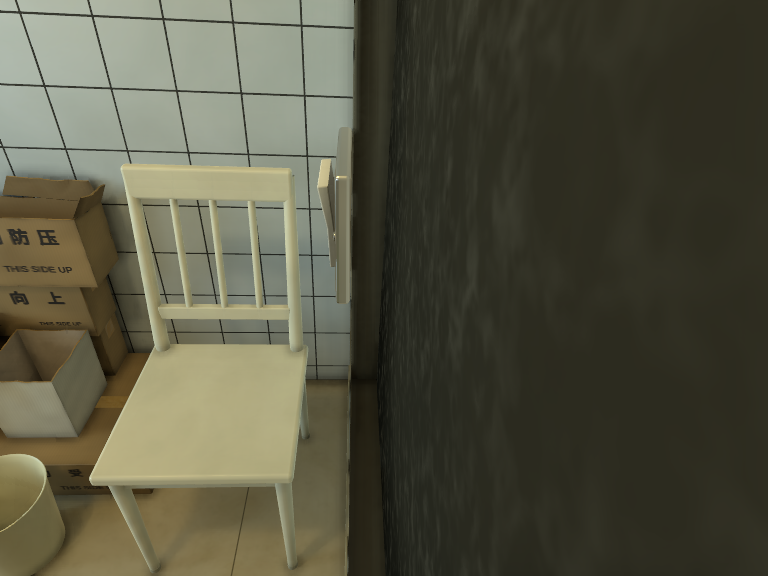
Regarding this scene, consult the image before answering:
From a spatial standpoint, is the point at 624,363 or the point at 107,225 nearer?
the point at 624,363

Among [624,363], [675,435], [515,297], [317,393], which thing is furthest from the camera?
[317,393]

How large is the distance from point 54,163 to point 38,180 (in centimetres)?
6.4

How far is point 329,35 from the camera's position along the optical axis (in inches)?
47.11

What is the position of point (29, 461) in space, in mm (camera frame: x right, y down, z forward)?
(-931, 456, 1285)

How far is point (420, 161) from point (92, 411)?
1371 mm

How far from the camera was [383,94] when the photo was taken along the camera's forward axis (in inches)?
50.55

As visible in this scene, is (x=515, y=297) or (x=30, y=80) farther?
(x=30, y=80)

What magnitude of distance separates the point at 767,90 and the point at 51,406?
165.0 cm

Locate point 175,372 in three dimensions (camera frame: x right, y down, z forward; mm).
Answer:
(-537, 218, 1259)

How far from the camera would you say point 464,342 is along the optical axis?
1.418 feet

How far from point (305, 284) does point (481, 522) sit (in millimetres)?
1310

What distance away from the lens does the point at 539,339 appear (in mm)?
260

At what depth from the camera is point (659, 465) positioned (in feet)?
0.519

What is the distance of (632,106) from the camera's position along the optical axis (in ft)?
0.577

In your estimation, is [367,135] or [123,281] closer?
[367,135]

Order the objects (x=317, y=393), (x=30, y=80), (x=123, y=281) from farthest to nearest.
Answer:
(x=317, y=393), (x=123, y=281), (x=30, y=80)

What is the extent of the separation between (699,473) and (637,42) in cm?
14.4

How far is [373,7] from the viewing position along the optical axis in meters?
1.167

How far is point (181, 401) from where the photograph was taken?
118.3 centimetres

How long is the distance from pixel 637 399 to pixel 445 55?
18.60 inches

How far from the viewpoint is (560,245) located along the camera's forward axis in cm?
23.5

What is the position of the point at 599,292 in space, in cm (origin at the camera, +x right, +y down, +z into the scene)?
(8.7, 0.2, 19.8)
